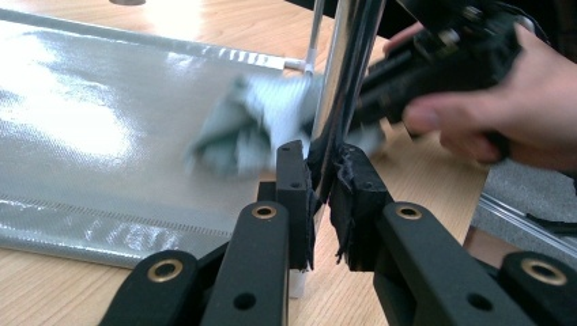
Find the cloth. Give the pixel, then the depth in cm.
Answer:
(238, 128), 18.9 cm

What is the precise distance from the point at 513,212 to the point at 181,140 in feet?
4.751

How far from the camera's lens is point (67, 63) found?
0.281 m

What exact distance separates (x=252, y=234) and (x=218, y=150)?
0.134 m

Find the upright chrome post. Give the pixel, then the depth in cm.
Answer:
[350, 75], 7.9 cm

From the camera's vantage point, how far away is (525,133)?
175 millimetres

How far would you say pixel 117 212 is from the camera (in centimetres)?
17.1

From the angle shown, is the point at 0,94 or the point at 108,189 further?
the point at 0,94

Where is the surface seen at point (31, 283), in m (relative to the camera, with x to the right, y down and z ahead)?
(-0.120, 0.056, 0.137)

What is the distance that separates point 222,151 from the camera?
0.192m

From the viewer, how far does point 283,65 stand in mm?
343

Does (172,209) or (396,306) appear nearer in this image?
(396,306)

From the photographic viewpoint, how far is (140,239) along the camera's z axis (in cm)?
16.1

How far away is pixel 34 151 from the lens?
0.195 metres

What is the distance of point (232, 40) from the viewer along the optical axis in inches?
14.97

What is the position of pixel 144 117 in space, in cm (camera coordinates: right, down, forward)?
(-11.6, -3.7, 23.8)

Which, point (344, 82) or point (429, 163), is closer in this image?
point (344, 82)

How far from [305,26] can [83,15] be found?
302 mm

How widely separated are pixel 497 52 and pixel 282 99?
0.123 m
